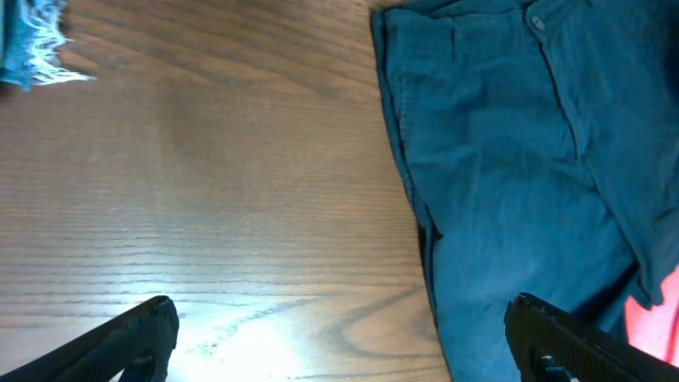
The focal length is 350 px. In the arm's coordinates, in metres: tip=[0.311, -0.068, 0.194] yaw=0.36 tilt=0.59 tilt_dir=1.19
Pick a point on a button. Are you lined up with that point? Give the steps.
Button: at (536, 20)
Going straight down, the gripper lands at: (238, 224)
Offset right in the picture ~ 0.305 m
Offset up in the picture ~ 0.211 m
Picture right, in the arm's axes = (cos(yaw), sin(yaw)) = (cos(0.36), sin(0.36)) = (0.936, 0.352)
Picture up, in the arm's axes = (-sin(yaw), cos(yaw)) = (-0.352, 0.936)
Move = offset right * picture right + offset up * picture up = 0.305 * (0.936, 0.352) + 0.211 * (-0.352, 0.936) = (0.211, 0.305) m
Target = tip + move = (0.311, -0.068) + (0.211, 0.305) = (0.522, 0.237) m
Distance to move = sqrt(0.211**2 + 0.305**2) = 0.371 m
Lined up (within 0.02 m)? 0.371 >= 0.02, so no
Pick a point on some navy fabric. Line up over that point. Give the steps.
Navy fabric: at (528, 85)
Going straight down, the gripper lands at: (238, 224)
Offset right in the picture ~ 0.298 m
Offset up in the picture ~ 0.141 m
Picture right, in the arm's axes = (cos(yaw), sin(yaw)) = (cos(0.36), sin(0.36)) = (0.936, 0.352)
Picture up, in the arm's axes = (-sin(yaw), cos(yaw)) = (-0.352, 0.936)
Move = offset right * picture right + offset up * picture up = 0.298 * (0.936, 0.352) + 0.141 * (-0.352, 0.936) = (0.229, 0.237) m
Target = tip + move = (0.311, -0.068) + (0.229, 0.237) = (0.540, 0.169) m
Distance to move = sqrt(0.229**2 + 0.237**2) = 0.330 m
Lined up to begin with (within 0.02 m)? 0.330 >= 0.02, so no
